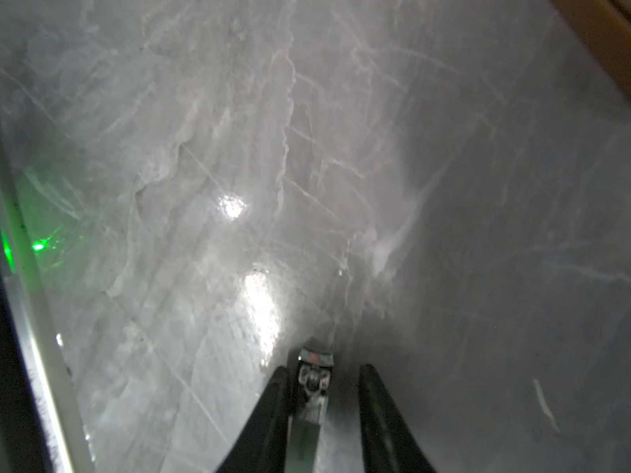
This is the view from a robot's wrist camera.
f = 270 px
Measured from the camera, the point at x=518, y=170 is 0.093 m away.
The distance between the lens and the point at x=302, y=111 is 0.097 m.
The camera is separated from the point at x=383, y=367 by 0.097 m.
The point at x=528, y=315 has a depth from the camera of 0.093 m.
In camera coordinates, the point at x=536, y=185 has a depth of 0.092 m.
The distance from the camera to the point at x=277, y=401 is 0.082 m.
